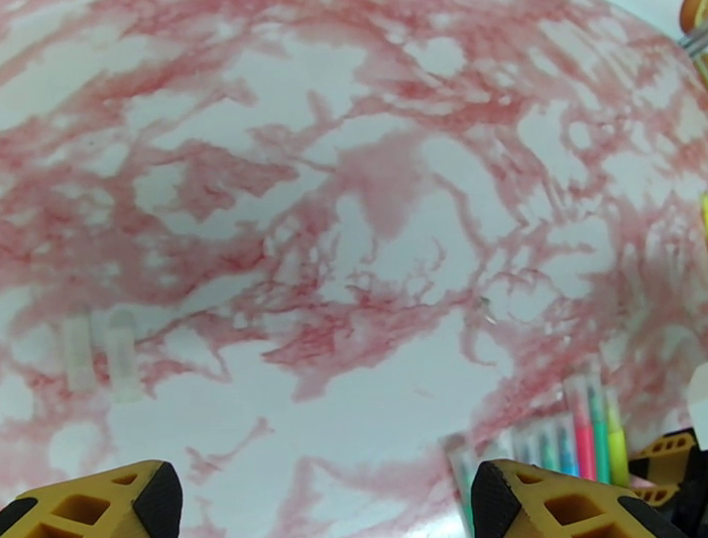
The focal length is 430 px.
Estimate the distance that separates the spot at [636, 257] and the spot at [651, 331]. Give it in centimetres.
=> 6.3 cm
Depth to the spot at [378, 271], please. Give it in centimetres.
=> 23.0 cm
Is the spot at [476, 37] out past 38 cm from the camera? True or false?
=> False
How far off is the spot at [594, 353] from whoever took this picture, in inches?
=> 10.4 in
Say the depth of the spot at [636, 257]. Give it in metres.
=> 0.297 m
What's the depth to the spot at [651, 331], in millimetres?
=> 288 mm
